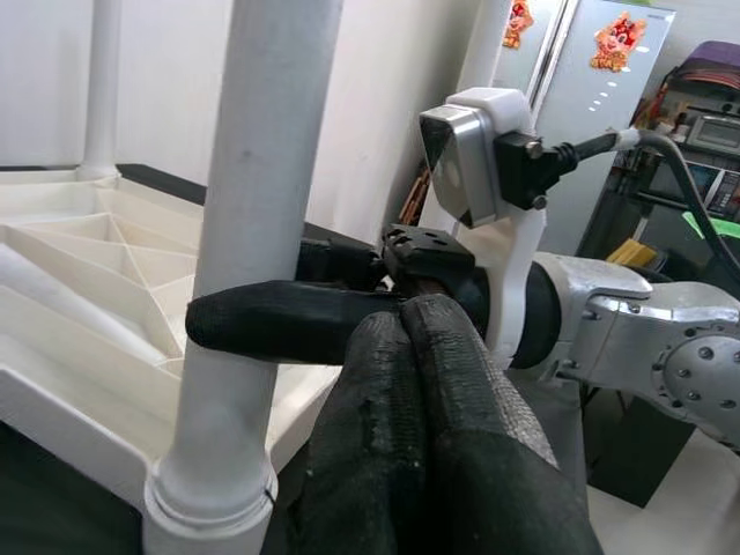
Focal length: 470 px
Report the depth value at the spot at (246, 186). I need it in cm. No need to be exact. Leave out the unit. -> 12
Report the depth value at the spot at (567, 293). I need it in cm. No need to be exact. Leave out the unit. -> 20
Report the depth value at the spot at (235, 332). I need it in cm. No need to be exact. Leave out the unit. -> 13
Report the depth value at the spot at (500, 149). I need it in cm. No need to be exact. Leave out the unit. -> 15
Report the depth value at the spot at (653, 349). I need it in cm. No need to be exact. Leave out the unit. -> 20
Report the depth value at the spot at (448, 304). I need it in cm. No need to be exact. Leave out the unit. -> 8
